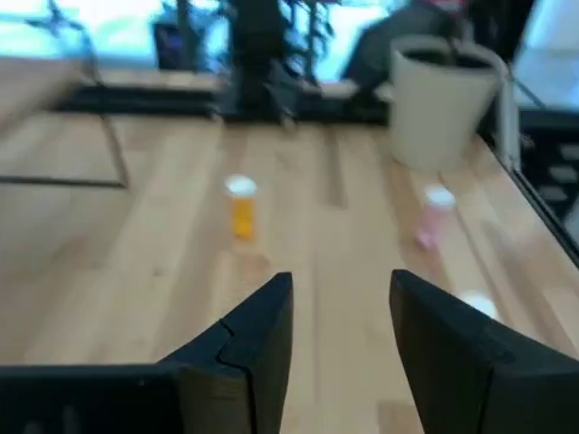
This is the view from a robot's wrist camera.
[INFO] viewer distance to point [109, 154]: 0.53 meters
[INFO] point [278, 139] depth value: 0.58 meters
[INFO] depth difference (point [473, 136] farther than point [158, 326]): 0.29 meters
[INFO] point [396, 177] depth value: 0.51 meters
